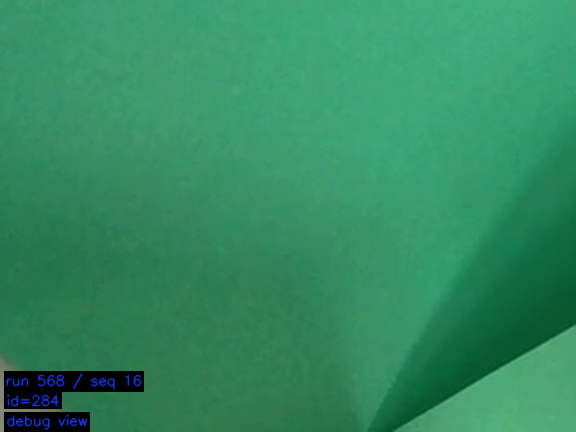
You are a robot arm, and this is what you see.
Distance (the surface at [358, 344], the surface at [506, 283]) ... 22 millimetres.
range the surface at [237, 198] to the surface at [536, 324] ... 46 millimetres.
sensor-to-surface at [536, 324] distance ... 104 millimetres.
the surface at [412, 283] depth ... 93 millimetres.
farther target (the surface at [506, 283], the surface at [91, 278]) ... The surface at [506, 283].
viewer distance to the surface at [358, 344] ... 91 millimetres.
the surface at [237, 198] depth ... 81 millimetres.
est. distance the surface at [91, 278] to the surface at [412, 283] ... 37 millimetres.
